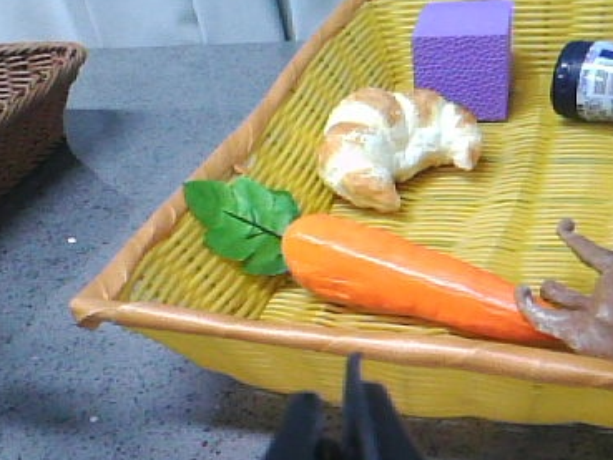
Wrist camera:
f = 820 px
For the carrot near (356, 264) versus the purple block near (459, 44) in the camera frame, the vertical direction is down.
The photo shows the purple block near (459, 44), relative to the carrot, on the right.
The answer for where the carrot is vertically in the image relative to the croissant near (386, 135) is down.
